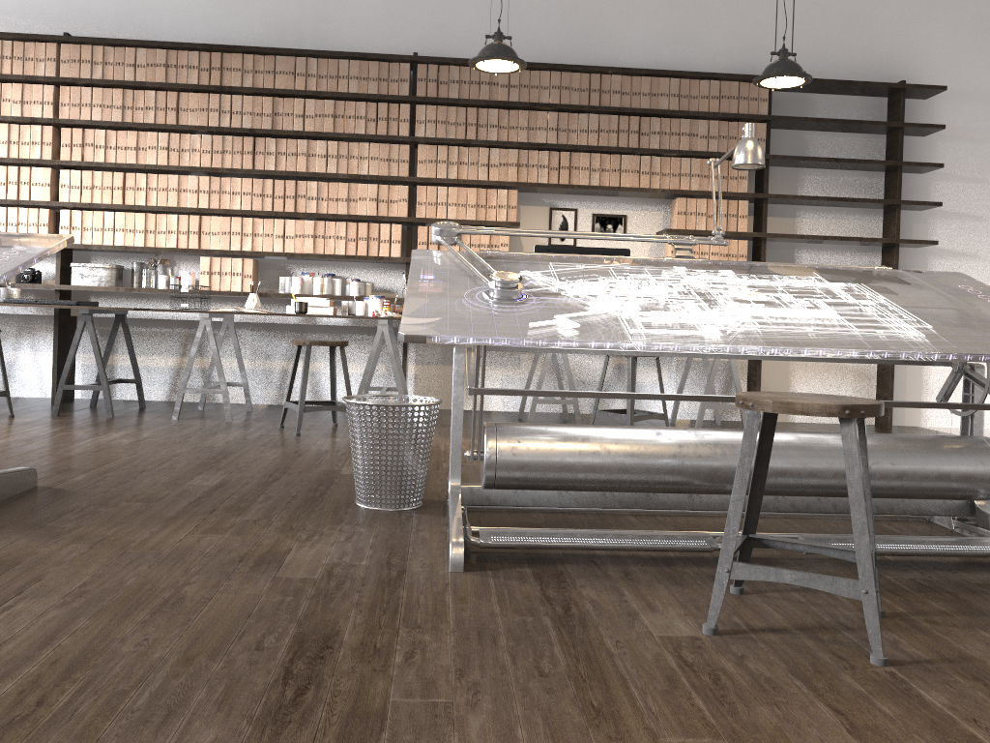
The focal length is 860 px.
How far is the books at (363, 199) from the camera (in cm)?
588.0
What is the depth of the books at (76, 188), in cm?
575.0
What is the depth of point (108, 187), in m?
5.736
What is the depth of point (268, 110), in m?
5.795
